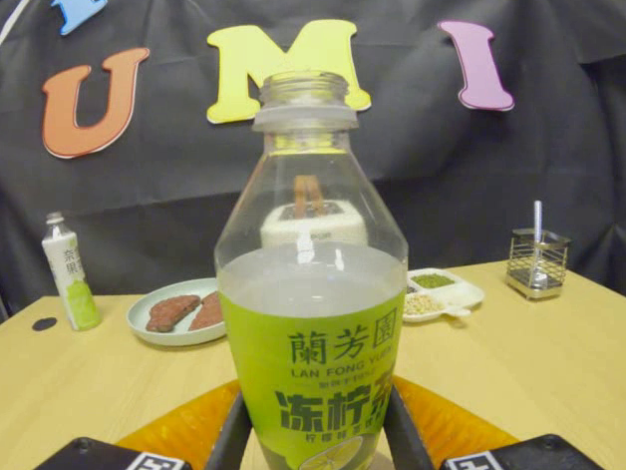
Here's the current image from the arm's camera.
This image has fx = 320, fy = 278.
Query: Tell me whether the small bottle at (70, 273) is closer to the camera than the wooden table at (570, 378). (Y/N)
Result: N
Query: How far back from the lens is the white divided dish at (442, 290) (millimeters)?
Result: Roughly 449 mm.
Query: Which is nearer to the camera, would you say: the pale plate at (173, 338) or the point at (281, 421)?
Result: Going with the point at (281, 421).
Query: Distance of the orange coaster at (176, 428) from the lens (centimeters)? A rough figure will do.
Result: About 9 cm from the camera.
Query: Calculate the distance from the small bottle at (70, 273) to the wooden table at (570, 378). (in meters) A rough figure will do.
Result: Approximately 0.67 m.
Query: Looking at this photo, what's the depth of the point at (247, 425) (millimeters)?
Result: That's 110 mm.
